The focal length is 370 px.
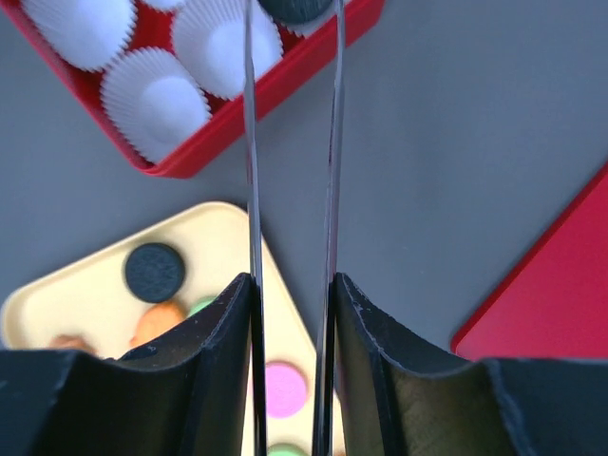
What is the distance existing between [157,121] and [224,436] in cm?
24.6

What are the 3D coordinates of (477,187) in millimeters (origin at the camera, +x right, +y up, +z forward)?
(130, 33, 279)

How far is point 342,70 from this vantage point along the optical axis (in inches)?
10.65

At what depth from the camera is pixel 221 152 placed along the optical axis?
11.10 inches

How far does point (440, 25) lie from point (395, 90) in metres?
0.06

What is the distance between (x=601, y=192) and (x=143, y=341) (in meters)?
0.36

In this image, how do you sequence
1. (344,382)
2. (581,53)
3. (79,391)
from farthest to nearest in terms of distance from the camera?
(581,53)
(344,382)
(79,391)

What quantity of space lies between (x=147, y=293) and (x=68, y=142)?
0.13 meters

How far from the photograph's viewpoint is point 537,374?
0.03 m

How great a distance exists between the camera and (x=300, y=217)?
0.28 metres

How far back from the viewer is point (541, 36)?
267 millimetres

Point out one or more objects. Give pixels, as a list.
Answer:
- black cookie (294, 7)

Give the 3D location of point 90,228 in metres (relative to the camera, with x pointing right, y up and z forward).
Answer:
(-0.168, 0.002, 0.290)

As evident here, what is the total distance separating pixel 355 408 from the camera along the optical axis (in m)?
0.09

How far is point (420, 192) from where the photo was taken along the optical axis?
0.28 m

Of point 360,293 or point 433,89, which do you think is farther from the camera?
point 433,89

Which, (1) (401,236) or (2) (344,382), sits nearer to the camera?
(2) (344,382)

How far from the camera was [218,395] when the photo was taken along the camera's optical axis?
0.08 m
